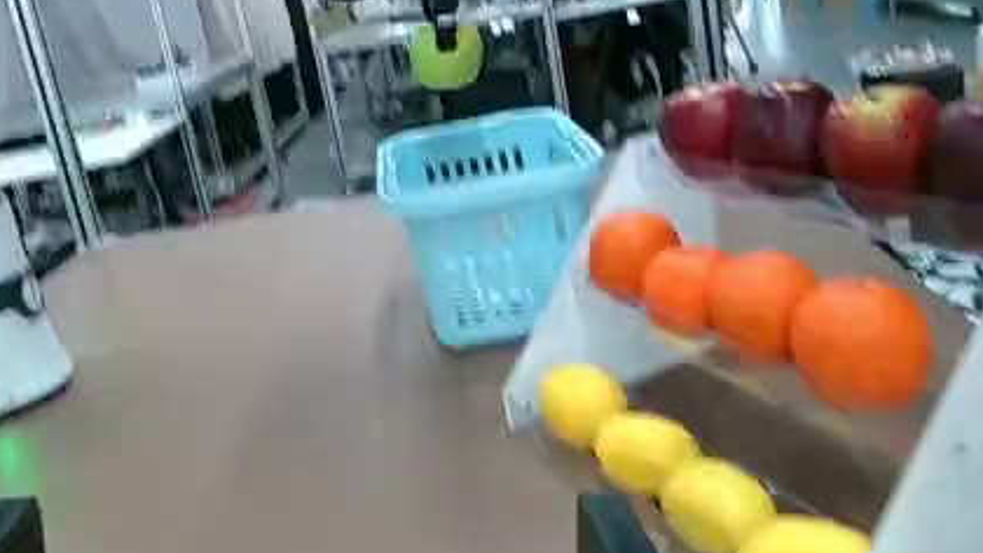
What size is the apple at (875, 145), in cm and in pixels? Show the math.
Physical size ≈ 8.1 cm
Edges: (861, 210), (889, 84)
Apparent size = √((889 - 861)² + (210 - 84)²) = 129 px
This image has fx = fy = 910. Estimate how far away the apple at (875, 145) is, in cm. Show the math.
Depth = focal length · physical size / apparent size = 910 · 8.1 / 129 = 57.1 cm
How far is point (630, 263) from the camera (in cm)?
70.8
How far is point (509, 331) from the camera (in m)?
0.93
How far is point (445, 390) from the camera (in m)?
0.89
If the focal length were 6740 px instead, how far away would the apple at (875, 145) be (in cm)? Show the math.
Depth = focal length · physical size / apparent size = 6740 · 8.1 / 129 = 423.2 cm
